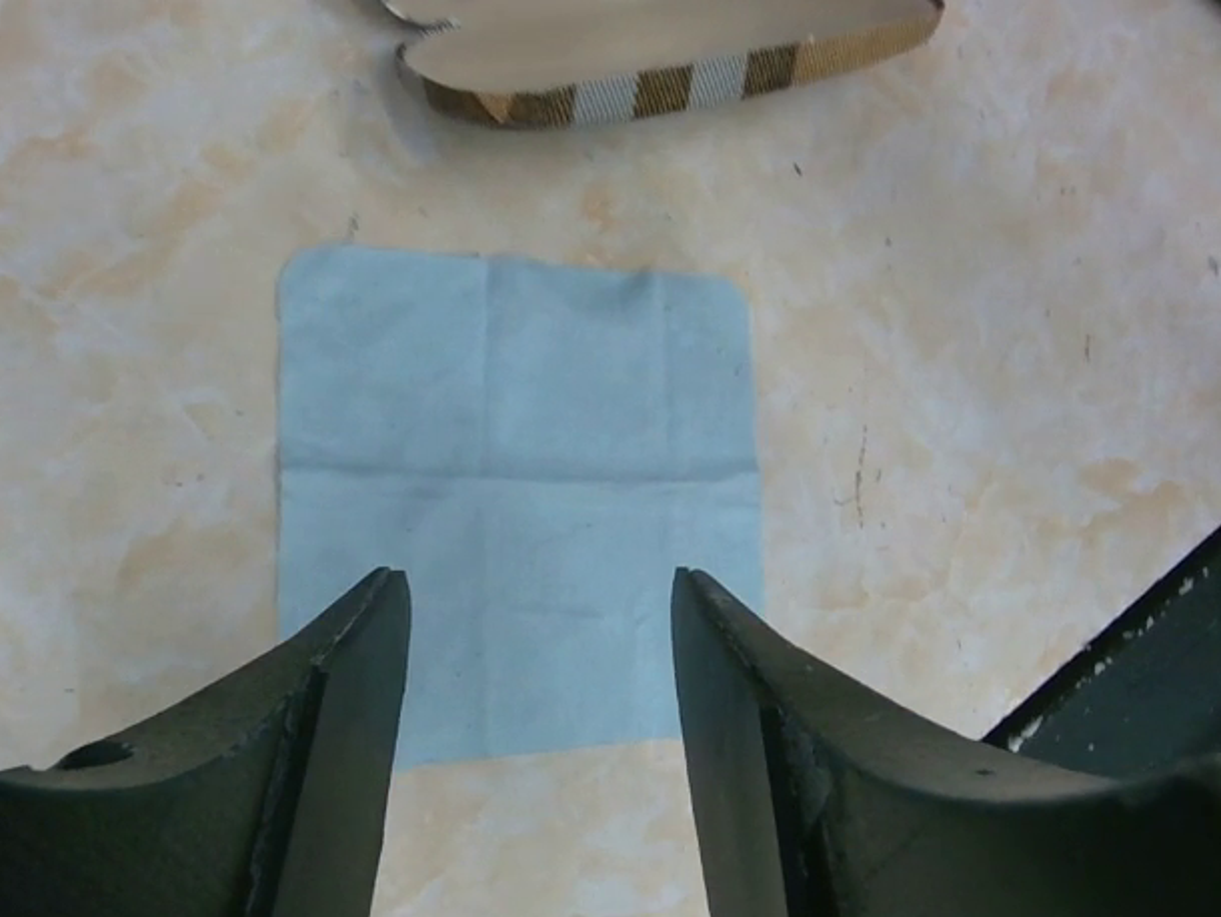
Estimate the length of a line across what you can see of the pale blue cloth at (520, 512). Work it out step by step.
Real size ≈ 13.5 cm
Edges: (519, 752), (522, 262)
Size in pixels = √((522 - 519)² + (752 - 262)²) = 490 px
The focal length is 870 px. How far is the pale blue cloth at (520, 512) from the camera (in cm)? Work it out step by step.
Distance from the camera = focal length · real size / size in pixels = 870 · 13.5 / 490 = 24.0 cm
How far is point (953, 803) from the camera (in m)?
0.048
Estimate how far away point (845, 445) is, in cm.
27.4
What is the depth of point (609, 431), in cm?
24.8
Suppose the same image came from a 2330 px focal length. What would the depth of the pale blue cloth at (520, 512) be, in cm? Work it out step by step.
Distance from the camera = focal length · real size / size in pixels = 2330 · 13.5 / 490 = 64.2 cm
